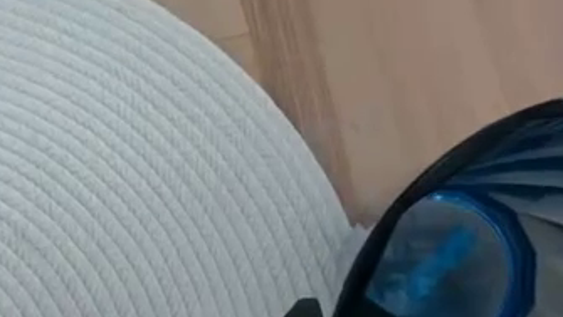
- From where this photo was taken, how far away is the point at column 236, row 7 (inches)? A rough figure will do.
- 8 inches
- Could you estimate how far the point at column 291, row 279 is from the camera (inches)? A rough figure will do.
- 7 inches
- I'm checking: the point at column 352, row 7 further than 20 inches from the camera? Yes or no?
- no
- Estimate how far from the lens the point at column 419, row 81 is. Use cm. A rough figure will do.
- 21 centimetres
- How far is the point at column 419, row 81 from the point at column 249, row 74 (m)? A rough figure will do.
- 0.06 metres
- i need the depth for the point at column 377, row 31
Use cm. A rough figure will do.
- 22 centimetres
